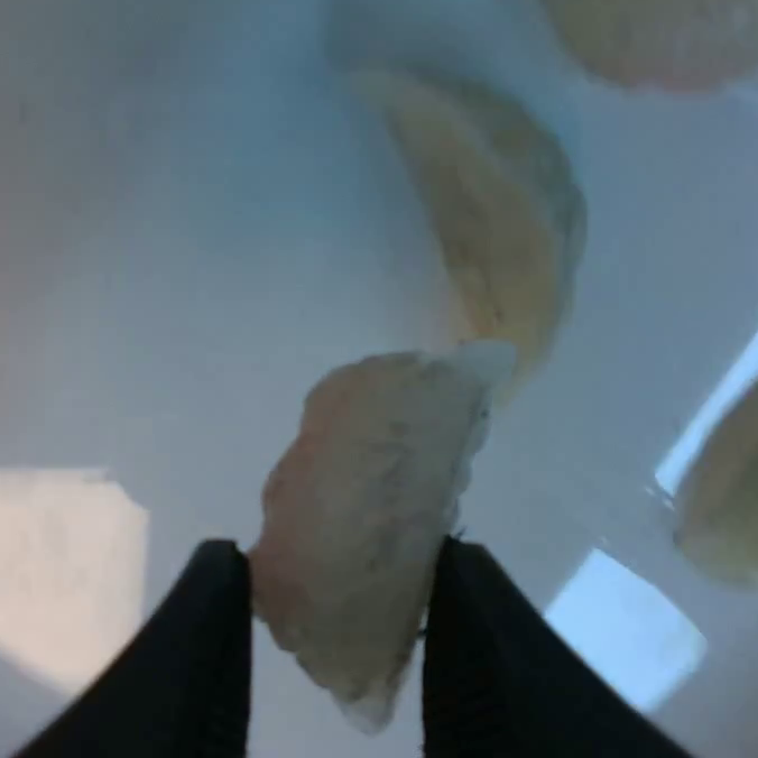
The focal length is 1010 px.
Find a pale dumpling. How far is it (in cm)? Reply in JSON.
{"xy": [366, 484], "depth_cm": 10.5}
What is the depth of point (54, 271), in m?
0.16
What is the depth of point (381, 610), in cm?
10.9
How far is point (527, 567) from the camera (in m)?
0.18
